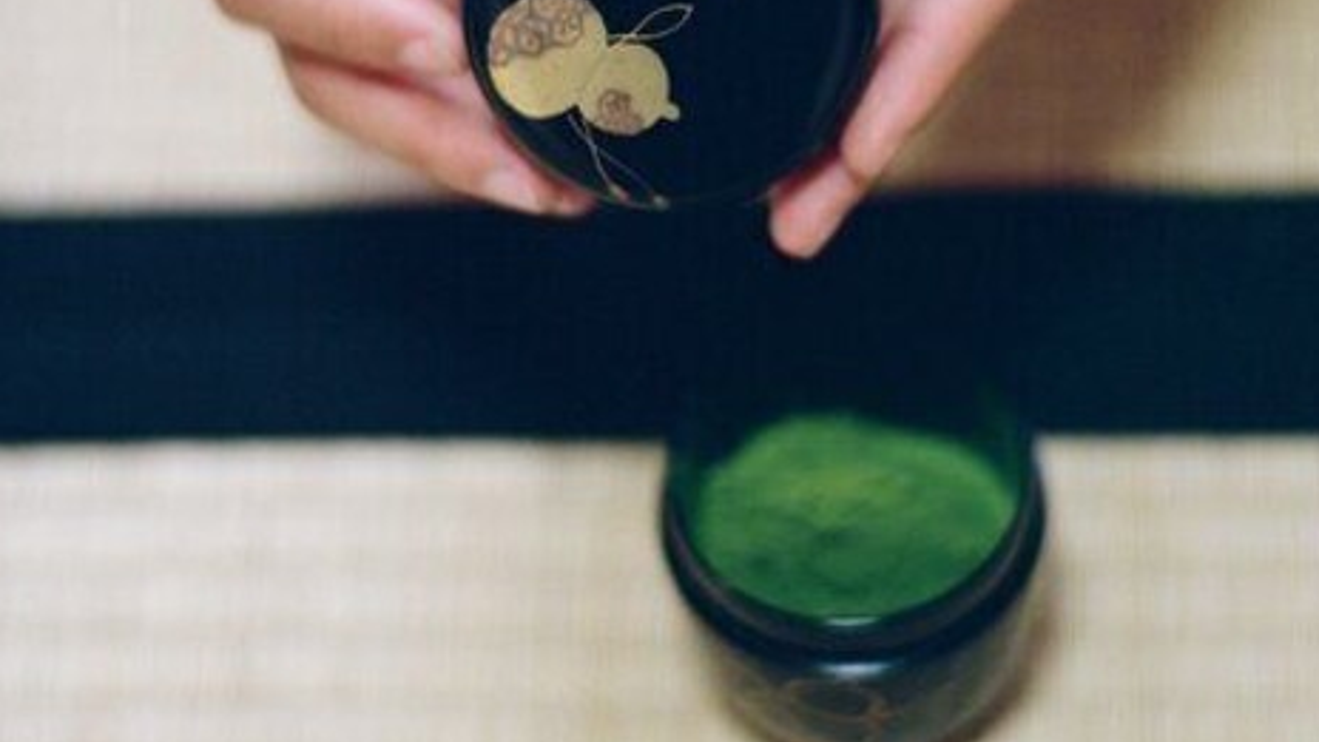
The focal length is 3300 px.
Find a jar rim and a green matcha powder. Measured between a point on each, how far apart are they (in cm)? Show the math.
Jar rim: at (874, 629), depth: about 56.3 cm
Green matcha powder: at (848, 515), depth: about 59.5 cm
Difference across the image: about 1.6 cm
Depth difference = 59.5 - 56.3 = 3.2 cm
Distance = sqrt(difference across the image^2 + depth difference^2) = sqrt(1.6^2 + 3.2^2) = 3.6 cm
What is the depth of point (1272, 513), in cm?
63.2
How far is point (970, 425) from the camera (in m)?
0.602
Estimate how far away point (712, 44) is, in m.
0.551
